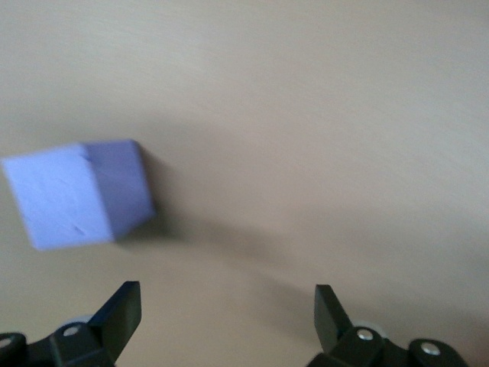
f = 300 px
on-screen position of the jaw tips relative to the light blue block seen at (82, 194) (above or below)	below
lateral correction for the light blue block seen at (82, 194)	left 8.8 centimeters
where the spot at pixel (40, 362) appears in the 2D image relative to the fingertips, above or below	below
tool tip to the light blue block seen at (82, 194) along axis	1.6 centimeters
